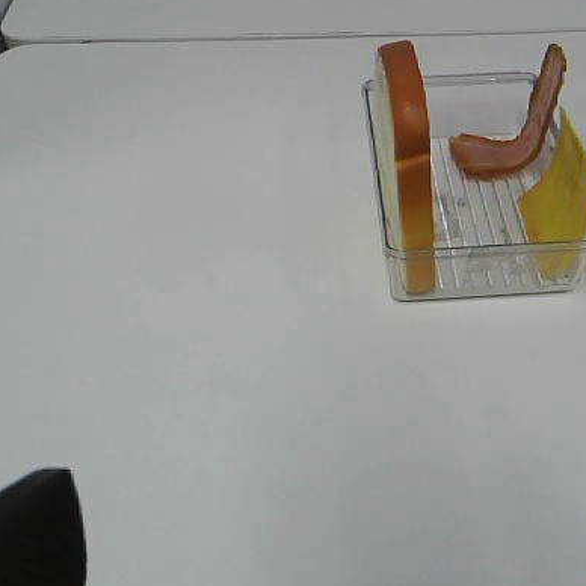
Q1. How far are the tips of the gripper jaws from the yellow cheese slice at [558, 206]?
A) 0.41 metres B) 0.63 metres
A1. A

